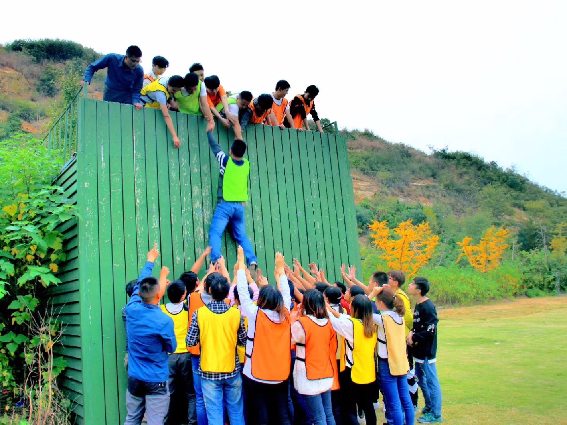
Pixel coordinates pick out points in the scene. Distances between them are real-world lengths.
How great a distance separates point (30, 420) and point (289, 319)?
2991 millimetres

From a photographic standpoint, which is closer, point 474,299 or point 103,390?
point 103,390

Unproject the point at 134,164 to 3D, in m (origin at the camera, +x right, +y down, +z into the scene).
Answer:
(-1.95, -0.63, 5.58)

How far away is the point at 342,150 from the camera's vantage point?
308 inches

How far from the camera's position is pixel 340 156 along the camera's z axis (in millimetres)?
7764

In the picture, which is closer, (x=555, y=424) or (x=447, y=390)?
(x=555, y=424)

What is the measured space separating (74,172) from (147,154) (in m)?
0.93

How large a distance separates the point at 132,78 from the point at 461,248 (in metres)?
22.8

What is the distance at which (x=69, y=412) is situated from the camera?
5.00m

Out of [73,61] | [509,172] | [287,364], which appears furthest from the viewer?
[509,172]

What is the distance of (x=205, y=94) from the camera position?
20.5 ft

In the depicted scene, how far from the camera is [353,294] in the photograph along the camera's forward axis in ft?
16.3

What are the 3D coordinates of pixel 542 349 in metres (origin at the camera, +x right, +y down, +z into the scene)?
(5.95, 3.16, 9.77)

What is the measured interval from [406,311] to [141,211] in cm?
362

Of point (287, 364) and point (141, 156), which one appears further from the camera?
point (141, 156)

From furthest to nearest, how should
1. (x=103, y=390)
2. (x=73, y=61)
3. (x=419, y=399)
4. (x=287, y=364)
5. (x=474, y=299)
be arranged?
(x=73, y=61) > (x=474, y=299) > (x=419, y=399) > (x=103, y=390) > (x=287, y=364)

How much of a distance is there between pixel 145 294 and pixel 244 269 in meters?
0.96

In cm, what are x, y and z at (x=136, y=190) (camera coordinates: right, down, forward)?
(-191, -29, 552)

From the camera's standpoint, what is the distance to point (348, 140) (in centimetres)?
5630

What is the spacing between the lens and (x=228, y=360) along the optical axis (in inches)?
155

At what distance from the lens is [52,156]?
6.53 m

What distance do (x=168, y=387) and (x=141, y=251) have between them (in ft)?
5.51

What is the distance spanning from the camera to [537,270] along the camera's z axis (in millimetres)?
20062
